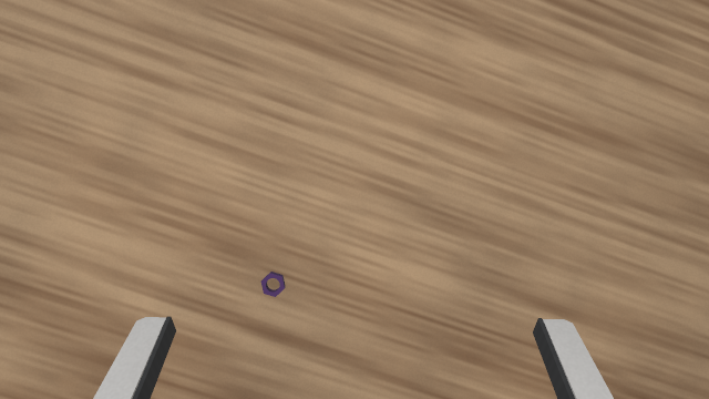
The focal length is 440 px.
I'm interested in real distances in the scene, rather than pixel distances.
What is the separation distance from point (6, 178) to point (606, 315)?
285 mm

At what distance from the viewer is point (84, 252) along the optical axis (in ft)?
0.646

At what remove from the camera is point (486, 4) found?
8.35 inches

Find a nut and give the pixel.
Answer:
(268, 289)

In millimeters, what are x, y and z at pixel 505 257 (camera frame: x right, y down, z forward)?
(73, 28, 212)

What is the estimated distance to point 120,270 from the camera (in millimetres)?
198

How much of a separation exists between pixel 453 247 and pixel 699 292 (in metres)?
0.127

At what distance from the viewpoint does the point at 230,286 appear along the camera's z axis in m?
0.202

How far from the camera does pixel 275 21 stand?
0.204m

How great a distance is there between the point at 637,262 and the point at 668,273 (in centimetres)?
1.7

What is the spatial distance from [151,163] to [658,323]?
0.254 meters

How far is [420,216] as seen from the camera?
20.9 cm

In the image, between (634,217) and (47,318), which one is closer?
(47,318)

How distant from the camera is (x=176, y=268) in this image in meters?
0.200

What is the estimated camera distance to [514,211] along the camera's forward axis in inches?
8.37

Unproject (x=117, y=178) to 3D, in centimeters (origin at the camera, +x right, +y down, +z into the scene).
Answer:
(-10.6, -0.9, 19.8)
